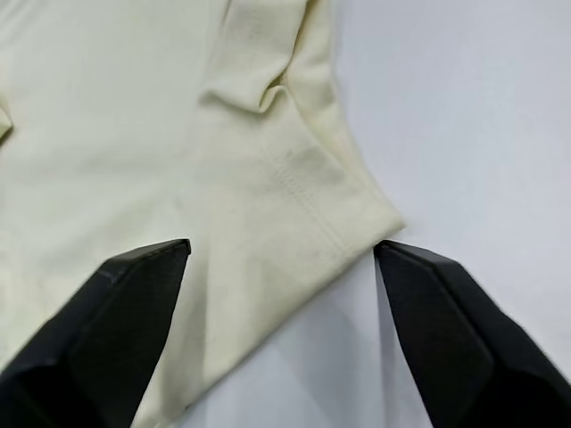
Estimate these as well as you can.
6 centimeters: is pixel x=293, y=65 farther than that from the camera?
yes
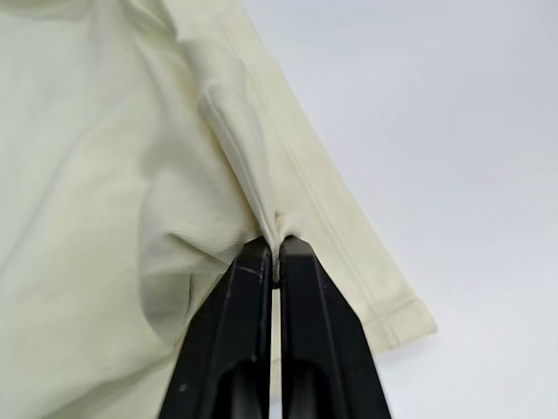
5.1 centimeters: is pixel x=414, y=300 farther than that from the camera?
yes
